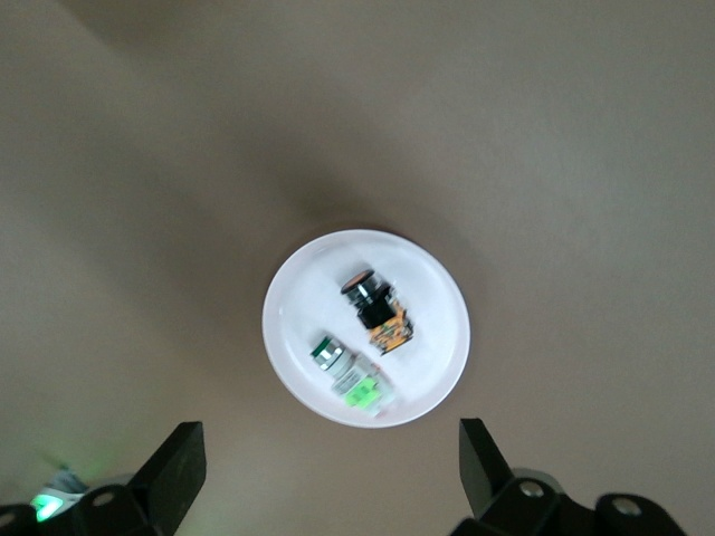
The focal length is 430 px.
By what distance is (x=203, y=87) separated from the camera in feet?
1.214

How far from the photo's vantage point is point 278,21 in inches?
13.63

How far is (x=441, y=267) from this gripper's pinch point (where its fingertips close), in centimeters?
21.6

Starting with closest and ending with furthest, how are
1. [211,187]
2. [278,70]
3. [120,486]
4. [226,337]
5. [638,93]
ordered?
[120,486]
[638,93]
[278,70]
[211,187]
[226,337]

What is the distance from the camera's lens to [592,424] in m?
0.378

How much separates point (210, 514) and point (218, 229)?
12.90 inches

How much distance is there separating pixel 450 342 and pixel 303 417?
16.8 centimetres

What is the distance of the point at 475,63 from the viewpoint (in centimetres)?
32.7

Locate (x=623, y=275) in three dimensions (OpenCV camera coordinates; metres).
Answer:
(0.211, 0.004, 0.344)

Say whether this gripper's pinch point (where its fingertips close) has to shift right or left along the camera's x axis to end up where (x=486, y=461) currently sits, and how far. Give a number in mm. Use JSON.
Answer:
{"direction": "right", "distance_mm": 46}

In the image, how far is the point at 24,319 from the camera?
1.533ft

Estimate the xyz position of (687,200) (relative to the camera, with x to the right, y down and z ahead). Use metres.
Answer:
(0.247, -0.052, 0.323)

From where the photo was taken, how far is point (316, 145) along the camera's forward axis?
364 mm

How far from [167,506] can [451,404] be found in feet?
1.041

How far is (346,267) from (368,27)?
193 millimetres

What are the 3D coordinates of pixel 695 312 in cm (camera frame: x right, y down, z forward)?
(26.7, 3.4, 34.0)

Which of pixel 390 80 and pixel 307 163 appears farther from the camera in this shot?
pixel 307 163

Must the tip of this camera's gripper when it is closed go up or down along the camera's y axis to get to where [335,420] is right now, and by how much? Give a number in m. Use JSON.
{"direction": "down", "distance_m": 0.082}

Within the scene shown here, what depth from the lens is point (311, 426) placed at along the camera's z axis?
43.1 cm

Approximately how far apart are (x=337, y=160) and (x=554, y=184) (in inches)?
6.89

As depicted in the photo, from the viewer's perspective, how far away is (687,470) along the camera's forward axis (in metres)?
0.372

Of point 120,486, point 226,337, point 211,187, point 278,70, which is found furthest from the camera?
point 226,337

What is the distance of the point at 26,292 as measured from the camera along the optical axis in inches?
18.00

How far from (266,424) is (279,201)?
228 mm

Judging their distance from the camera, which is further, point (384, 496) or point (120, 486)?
point (384, 496)

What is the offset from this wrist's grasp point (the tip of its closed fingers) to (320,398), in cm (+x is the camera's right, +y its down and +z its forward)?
(-2.7, 6.2, 24.6)

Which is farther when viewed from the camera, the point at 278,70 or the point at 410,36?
the point at 278,70
